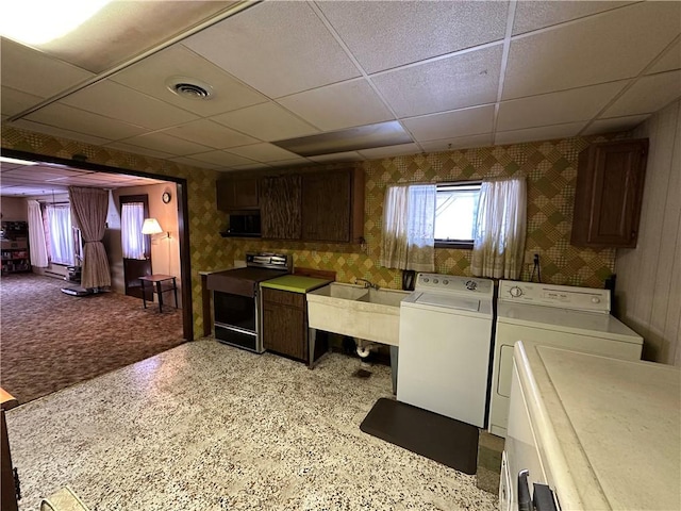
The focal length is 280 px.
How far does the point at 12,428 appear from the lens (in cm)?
214

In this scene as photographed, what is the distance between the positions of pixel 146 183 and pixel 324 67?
5.15 metres

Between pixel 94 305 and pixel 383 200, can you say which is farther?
pixel 94 305

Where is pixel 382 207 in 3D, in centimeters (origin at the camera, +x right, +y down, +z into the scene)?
(48, -56, 320)

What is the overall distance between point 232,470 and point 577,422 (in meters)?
1.97

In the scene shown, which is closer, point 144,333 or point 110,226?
point 144,333

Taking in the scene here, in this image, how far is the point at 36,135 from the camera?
7.90 feet

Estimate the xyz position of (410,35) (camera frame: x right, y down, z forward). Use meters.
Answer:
(0.29, -0.91, 1.15)

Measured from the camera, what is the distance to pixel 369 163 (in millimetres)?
3217

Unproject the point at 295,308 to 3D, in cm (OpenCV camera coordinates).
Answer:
(-51, 59, 311)

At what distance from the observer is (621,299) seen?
6.98 feet

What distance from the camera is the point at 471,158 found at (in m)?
2.70

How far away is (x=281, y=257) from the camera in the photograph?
12.6 ft

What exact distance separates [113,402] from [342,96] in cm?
313

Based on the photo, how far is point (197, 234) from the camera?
3.81 meters

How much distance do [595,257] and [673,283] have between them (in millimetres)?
862

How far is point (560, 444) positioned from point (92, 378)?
3850mm

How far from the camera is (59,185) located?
5.76 m

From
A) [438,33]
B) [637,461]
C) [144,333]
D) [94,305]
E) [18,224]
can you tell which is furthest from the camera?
[18,224]

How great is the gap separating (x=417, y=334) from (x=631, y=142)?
79.1 inches

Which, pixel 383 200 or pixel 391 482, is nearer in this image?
pixel 391 482

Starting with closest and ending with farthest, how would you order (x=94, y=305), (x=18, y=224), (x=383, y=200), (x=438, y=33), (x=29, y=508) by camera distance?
(x=438, y=33)
(x=29, y=508)
(x=383, y=200)
(x=94, y=305)
(x=18, y=224)

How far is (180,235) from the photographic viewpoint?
3625mm
